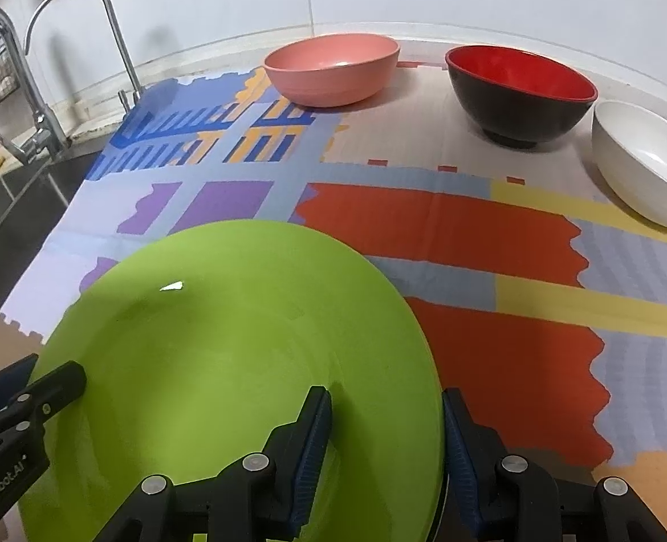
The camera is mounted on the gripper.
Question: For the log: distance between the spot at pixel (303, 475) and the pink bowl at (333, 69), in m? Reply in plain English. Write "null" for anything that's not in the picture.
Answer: My estimate is 0.27 meters.

